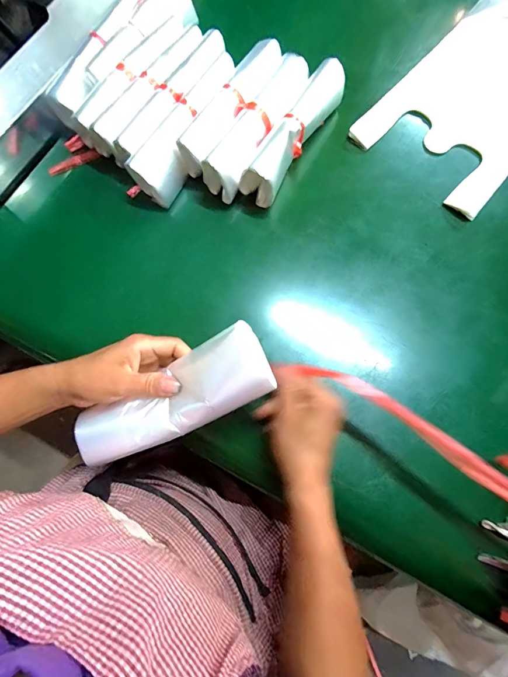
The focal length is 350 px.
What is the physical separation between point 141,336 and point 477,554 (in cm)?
40.0

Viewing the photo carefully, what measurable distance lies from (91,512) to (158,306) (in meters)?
0.28

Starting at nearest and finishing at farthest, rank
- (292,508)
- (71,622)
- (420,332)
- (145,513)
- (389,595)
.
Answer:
(71,622) < (292,508) < (145,513) < (420,332) < (389,595)

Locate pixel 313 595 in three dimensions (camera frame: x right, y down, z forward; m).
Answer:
(0.051, 0.217, 0.291)

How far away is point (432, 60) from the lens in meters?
0.50

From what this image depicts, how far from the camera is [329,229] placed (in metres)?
0.45

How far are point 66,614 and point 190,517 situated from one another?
192mm

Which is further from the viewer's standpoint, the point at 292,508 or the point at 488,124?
the point at 488,124

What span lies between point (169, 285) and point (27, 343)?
227 mm

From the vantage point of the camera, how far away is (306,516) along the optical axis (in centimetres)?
29.6

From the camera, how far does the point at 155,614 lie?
21.4 centimetres

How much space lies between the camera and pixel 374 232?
0.44 m

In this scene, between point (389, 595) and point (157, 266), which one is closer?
point (157, 266)

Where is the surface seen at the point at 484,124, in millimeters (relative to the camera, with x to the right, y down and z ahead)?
(319, -295, 476)

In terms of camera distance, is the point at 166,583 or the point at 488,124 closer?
the point at 166,583

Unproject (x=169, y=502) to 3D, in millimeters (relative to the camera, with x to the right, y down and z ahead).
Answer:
(-96, 186, 390)

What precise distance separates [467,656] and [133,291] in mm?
742

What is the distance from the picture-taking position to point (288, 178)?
18.93 inches

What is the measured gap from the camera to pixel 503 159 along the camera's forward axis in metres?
0.46

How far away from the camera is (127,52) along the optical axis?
453 millimetres

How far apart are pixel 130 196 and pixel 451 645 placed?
81.5 cm

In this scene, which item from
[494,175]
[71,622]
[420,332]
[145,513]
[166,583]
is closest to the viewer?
[71,622]

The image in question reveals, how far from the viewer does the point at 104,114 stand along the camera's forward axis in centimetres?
42.9
